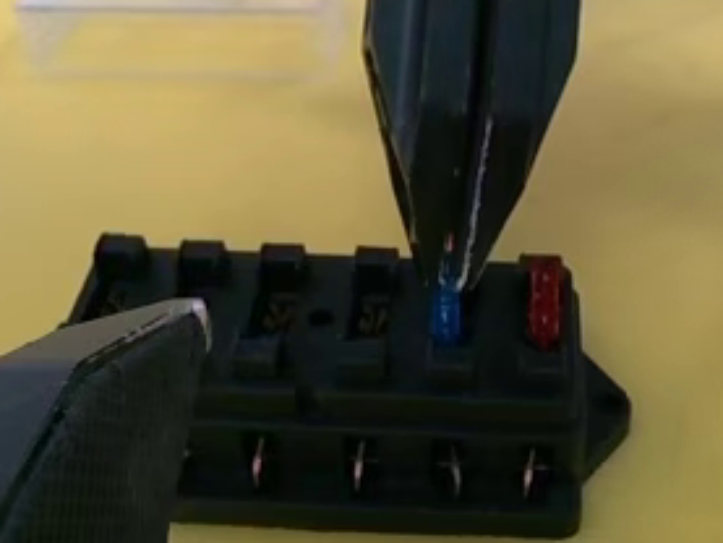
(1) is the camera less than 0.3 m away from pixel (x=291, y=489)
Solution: yes
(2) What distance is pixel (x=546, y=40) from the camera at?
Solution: 0.158 m
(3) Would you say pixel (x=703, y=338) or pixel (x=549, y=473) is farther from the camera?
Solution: pixel (x=703, y=338)
